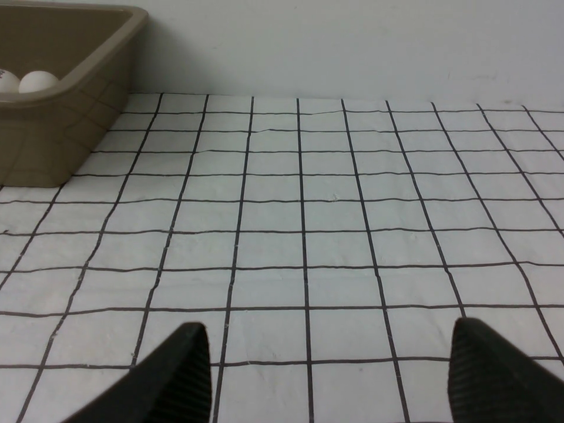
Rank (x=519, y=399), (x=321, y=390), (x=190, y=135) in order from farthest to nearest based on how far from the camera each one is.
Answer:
(x=190, y=135)
(x=321, y=390)
(x=519, y=399)

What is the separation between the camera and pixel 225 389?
11.09 inches

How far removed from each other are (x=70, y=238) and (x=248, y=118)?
0.738 feet

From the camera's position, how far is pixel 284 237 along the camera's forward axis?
15.14 inches

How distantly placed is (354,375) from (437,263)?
4.42 inches

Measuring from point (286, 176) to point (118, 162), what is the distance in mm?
146

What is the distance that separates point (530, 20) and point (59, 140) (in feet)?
1.451

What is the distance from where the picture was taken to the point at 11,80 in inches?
21.04

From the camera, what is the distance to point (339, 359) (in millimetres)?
295

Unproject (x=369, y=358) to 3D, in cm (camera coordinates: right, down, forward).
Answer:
(4.9, 8.3, 29.5)

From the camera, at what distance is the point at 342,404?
0.272m

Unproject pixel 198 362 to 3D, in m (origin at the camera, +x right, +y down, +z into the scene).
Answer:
(-0.016, 0.030, 0.106)

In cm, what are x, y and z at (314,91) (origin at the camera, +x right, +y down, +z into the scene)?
(3.5, -12.9, 57.6)

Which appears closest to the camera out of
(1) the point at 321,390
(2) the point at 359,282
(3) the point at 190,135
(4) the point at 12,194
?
(1) the point at 321,390

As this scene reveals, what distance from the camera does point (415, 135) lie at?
0.511 metres

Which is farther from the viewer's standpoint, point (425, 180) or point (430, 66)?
point (430, 66)

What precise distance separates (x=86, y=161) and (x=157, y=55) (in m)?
0.158

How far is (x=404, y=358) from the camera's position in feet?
0.966

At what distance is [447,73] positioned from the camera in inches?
21.71

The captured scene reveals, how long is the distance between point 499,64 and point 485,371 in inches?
20.29

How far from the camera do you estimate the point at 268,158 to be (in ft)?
1.565

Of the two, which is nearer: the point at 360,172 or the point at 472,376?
the point at 472,376

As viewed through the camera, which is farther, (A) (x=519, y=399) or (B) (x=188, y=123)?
(B) (x=188, y=123)
